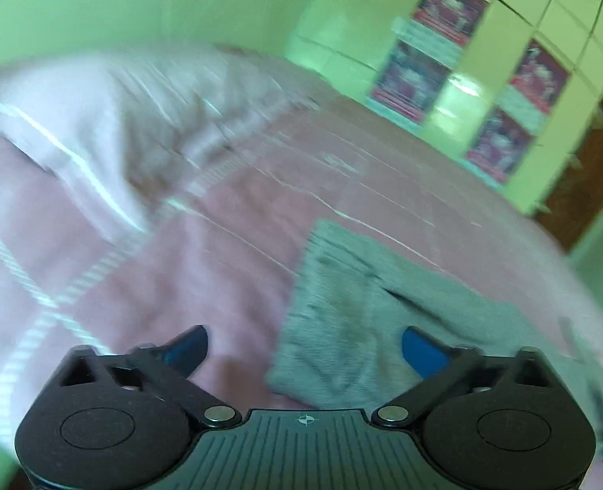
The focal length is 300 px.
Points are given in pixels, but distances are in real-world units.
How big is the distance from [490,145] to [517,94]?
442 mm

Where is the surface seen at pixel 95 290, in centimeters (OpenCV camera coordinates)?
(-12.1, 2.5, 14.3)

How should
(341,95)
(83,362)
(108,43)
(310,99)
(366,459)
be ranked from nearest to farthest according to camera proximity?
(366,459), (83,362), (108,43), (310,99), (341,95)

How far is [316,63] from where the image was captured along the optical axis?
65.06 inches

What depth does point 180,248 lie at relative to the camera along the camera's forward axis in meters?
0.200

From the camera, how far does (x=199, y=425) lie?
5.9cm

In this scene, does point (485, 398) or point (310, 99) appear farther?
point (310, 99)

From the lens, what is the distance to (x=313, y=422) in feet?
0.195

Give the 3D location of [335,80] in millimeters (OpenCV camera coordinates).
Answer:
(213, -1055, 1687)

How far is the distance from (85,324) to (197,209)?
0.457 ft

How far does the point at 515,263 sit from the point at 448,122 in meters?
1.491

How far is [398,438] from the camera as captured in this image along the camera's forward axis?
0.052 m

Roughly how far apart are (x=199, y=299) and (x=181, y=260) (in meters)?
0.035

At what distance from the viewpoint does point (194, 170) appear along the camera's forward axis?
0.290 meters

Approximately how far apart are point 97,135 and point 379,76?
1845 mm

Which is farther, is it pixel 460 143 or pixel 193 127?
pixel 460 143

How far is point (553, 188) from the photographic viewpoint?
194.3cm

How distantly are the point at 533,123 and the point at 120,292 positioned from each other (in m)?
2.313

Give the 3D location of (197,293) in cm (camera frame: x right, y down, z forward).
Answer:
(-6.6, 3.0, 17.8)

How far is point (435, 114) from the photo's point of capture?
1651 millimetres

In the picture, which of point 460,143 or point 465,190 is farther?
point 460,143

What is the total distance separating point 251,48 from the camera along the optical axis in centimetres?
110.1

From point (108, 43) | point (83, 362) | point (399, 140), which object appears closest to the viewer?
point (83, 362)
